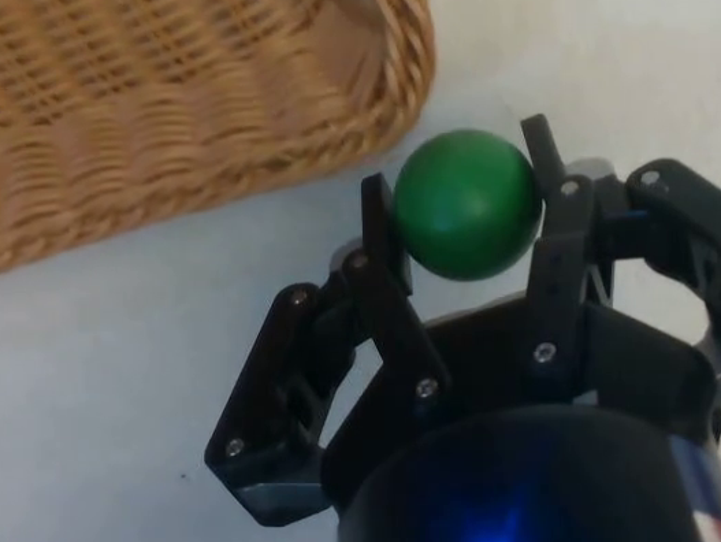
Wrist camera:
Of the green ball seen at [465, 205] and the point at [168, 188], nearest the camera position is the green ball seen at [465, 205].
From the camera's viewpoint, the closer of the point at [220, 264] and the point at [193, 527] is the point at [220, 264].
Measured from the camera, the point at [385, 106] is twenty-four centimetres away.
